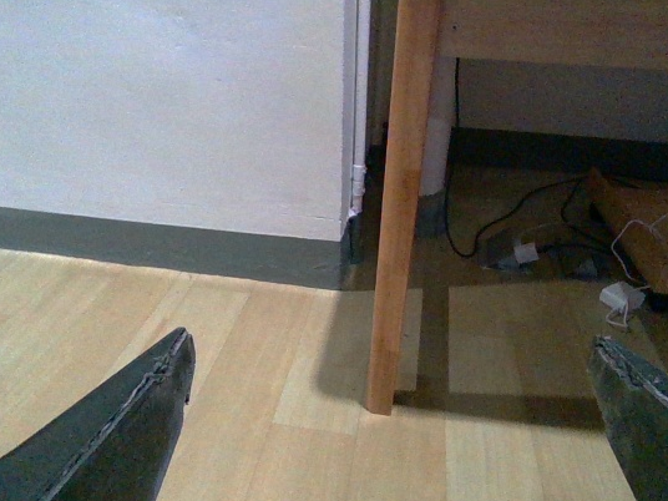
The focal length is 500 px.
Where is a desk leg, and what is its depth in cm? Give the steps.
Location: (403, 165)
Edges: (384, 174), (420, 178)
Size in the image = √((420 − 384)² + (178 − 174)²) = 36 px
True size ≈ 3.7 cm
Distance from the camera = focal length × true size / size in the image = 500 × 3.7 / 36 = 51.4 cm
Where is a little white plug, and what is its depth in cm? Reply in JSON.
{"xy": [621, 297], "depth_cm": 94.4}
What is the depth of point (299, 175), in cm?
80.0
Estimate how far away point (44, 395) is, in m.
0.75
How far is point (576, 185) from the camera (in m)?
1.40
